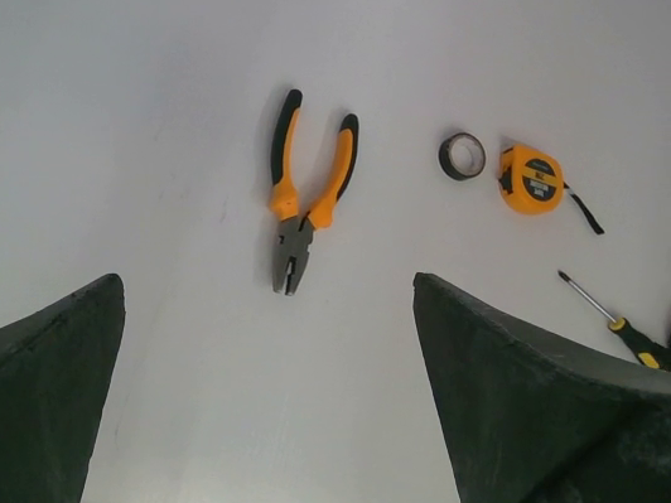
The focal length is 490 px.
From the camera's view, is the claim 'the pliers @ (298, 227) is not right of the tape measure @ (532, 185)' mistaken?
no
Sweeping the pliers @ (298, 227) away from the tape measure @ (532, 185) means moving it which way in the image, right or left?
left
